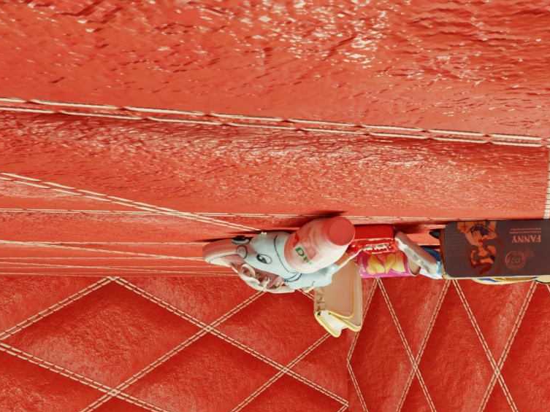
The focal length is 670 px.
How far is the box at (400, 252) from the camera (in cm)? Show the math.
Edges: (347, 253), (432, 254)
Physical size ≈ 13.8 cm
Size in pixels = √((432 − 347)² + (254 − 253)²) = 85 px
Distance = focal length × physical size / size in pixels = 670 × 13.8 / 85 = 108.8 cm
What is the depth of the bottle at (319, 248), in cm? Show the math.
Edges: (285, 259), (354, 226)
Physical size ≈ 10.7 cm
Size in pixels = √((354 − 285)² + (259 − 226)²) = 76 px
Distance = focal length × physical size / size in pixels = 670 × 10.7 / 76 = 94.3 cm
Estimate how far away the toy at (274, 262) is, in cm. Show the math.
Edges: (246, 238), (328, 285)
Physical size ≈ 15.5 cm
Size in pixels = √((328 − 246)² + (285 − 238)²) = 95 px
Distance = focal length × physical size / size in pixels = 670 × 15.5 / 95 = 109.3 cm
